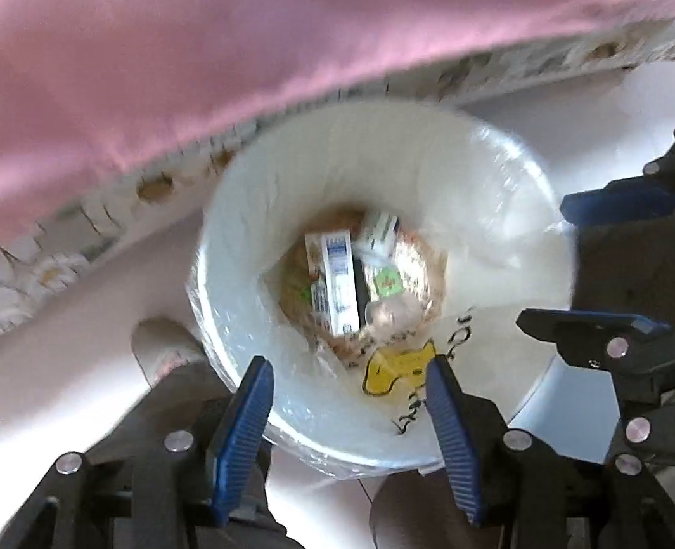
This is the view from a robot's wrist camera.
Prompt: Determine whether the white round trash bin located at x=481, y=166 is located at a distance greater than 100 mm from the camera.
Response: Yes.

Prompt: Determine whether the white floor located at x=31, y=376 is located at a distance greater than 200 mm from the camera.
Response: Yes.

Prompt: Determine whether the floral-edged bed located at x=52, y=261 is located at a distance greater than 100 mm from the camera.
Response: Yes.

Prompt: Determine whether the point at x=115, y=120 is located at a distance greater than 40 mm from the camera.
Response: Yes.

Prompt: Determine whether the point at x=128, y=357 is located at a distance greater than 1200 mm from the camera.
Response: No.

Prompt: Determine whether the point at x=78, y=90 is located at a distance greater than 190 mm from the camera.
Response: No.

